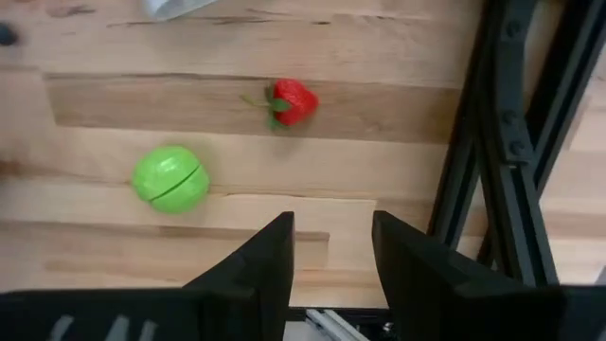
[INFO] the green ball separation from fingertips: 149 mm
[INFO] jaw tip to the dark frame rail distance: 135 mm
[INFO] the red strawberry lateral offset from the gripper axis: 23 mm left
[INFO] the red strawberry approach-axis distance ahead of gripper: 107 mm
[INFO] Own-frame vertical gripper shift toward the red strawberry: up
